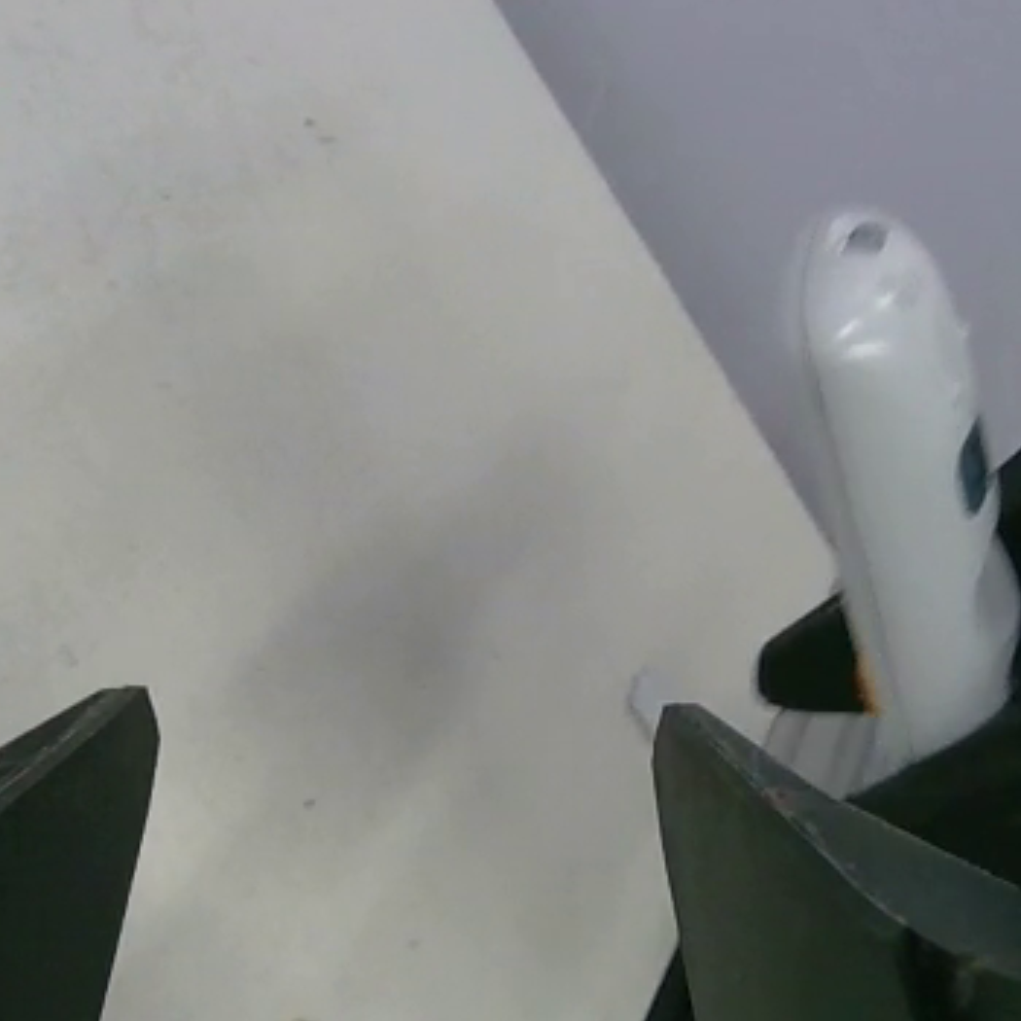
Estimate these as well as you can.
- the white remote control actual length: 8.2 cm
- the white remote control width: 2.4 cm
